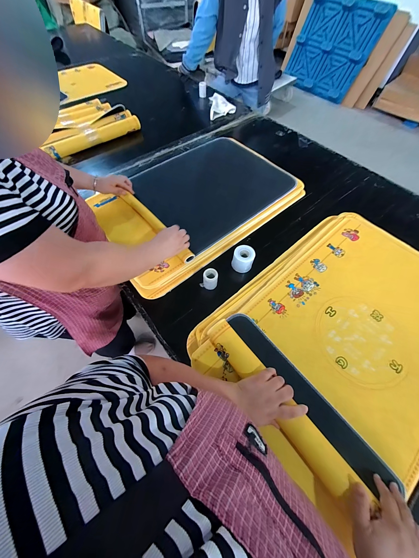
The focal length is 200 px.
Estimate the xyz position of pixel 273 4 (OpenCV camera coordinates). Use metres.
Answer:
(0.416, -1.776, 1.294)

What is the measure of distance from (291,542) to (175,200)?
107.4 centimetres

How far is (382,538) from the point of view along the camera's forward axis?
31.9 cm

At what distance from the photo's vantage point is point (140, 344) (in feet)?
4.516

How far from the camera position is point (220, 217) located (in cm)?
105.7

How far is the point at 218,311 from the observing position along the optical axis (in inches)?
23.31

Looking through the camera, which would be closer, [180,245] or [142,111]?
[180,245]

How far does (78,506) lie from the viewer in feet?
0.431

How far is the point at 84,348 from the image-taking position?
73.9cm

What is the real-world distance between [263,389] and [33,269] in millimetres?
467

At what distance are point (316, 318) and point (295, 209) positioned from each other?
1.592ft

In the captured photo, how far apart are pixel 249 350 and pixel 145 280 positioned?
36.8cm

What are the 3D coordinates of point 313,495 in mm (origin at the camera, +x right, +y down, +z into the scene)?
(207, 431, 398)

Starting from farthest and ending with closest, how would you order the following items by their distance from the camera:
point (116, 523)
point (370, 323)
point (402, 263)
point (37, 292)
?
point (402, 263) → point (370, 323) → point (37, 292) → point (116, 523)

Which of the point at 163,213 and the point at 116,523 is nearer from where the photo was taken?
the point at 116,523

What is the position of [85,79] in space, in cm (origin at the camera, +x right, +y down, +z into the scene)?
(-89.0, -143.4, 143.6)

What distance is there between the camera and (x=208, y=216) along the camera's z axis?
3.469ft

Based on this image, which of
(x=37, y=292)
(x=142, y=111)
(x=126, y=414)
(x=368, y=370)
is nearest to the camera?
(x=126, y=414)

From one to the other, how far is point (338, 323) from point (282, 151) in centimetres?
93.9

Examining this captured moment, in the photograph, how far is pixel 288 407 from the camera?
0.405 metres

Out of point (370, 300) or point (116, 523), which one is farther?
point (370, 300)

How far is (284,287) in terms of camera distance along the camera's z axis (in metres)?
0.622

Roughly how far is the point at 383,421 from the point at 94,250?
0.733m
